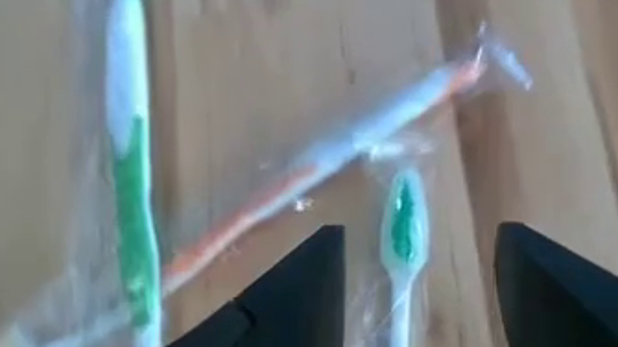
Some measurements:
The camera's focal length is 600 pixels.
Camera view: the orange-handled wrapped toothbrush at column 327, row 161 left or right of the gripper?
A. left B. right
A
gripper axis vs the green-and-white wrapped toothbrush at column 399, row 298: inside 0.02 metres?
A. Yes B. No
B
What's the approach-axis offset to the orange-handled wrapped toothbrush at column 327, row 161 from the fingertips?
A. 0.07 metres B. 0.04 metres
A
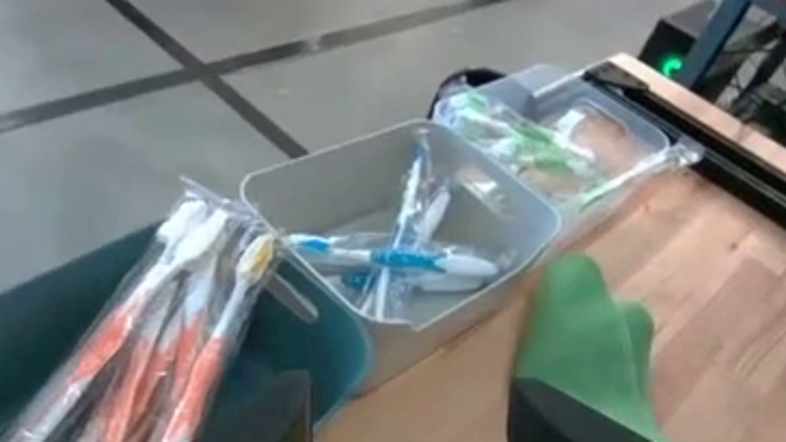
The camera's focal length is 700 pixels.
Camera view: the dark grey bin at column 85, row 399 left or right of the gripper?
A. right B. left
B
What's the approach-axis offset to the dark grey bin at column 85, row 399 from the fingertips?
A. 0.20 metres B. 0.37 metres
A
